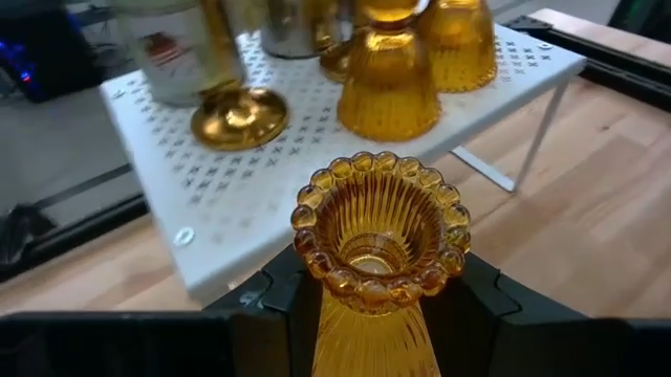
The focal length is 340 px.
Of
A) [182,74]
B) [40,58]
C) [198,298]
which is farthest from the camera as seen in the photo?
[40,58]

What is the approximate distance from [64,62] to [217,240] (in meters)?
2.441

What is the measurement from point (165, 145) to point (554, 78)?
0.922 feet

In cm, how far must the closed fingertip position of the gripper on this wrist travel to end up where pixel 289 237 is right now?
7.2

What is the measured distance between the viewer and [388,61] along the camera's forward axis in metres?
0.193

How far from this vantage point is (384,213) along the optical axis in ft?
0.309

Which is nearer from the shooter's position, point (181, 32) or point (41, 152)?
point (181, 32)

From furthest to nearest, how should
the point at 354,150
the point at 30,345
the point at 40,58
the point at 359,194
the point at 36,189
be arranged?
the point at 40,58, the point at 36,189, the point at 354,150, the point at 359,194, the point at 30,345

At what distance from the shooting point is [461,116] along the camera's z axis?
0.728 feet

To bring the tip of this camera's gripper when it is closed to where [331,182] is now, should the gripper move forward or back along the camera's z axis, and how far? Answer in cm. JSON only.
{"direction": "back", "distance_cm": 2.3}

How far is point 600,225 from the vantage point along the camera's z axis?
344mm

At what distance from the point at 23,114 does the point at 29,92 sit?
0.457 ft

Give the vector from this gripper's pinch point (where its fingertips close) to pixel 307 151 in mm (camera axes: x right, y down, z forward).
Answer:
(-29, -44, 100)

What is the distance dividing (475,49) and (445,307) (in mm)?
210

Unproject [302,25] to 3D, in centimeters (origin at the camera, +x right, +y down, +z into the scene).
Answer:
(-2.8, -13.2, 26.8)

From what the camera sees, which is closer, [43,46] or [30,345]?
[30,345]

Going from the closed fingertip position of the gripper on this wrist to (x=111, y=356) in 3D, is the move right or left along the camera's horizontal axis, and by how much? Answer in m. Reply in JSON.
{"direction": "left", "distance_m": 0.034}

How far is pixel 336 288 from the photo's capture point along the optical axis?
72 millimetres

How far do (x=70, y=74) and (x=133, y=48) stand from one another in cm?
234.2

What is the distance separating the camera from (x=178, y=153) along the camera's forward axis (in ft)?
0.710

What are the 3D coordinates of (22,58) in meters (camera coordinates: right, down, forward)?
(-1.729, -0.734, 1.845)

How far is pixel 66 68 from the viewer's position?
1949mm

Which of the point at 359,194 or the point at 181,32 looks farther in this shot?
the point at 181,32

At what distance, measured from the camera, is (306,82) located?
26.3 cm

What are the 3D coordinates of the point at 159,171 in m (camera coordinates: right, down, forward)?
(-0.109, -0.013, 0.207)

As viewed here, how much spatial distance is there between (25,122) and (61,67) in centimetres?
36.5

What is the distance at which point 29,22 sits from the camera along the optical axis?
1767mm
